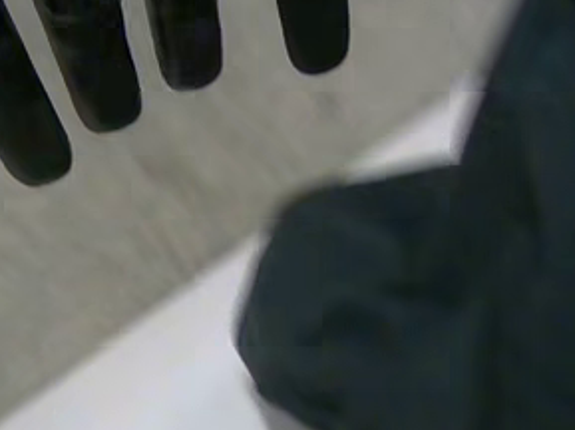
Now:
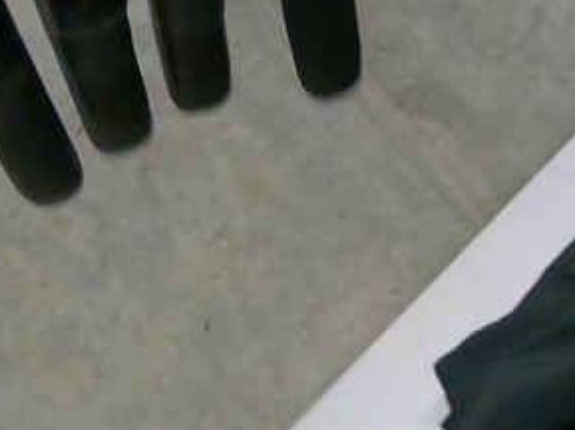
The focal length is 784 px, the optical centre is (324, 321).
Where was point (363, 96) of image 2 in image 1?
[113, 158]
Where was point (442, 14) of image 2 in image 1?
[190, 107]
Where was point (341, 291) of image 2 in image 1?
[67, 313]
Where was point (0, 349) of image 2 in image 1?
out of view
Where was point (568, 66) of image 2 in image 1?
[283, 167]
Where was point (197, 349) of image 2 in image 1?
out of view
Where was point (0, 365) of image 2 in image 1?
out of view
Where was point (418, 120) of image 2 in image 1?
[156, 186]
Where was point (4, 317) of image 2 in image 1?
out of view
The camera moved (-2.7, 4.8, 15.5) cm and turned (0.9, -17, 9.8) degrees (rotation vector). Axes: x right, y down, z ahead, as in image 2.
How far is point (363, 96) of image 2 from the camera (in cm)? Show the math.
Same point in image 1: (113, 158)
Lens distortion: small
Corrected for the turn = (113, 158) rotated by (-0.9, 17, -9.8) degrees = (327, 194)
Disparity in y = 194 − 96 = 98 px
Pixels from centre = 194 − 321 = -127 px
Depth = (focal length × move down − pixels from centre × move ahead) / disparity = (784 × 4.8 − (-127) × 15.5) / 98 = (3763.2 − (-1968.5)) / 98 = 5731.7 / 98 = 58.5 cm
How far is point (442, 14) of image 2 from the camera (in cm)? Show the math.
Same point in image 1: (190, 107)
Lens distortion: small
Corrected for the turn = (190, 107) rotated by (-0.9, 17, -9.8) degrees = (390, 129)
Disparity in y = 129 − 14 = 115 px
Pixels from centre = 129 − 321 = -192 px
Depth = (focal length × move down − pixels from centre × move ahead) / disparity = (784 × 4.8 − (-192) × 15.5) / 115 = (3763.2 − (-2976)) / 115 = 6739.2 / 115 = 58.6 cm
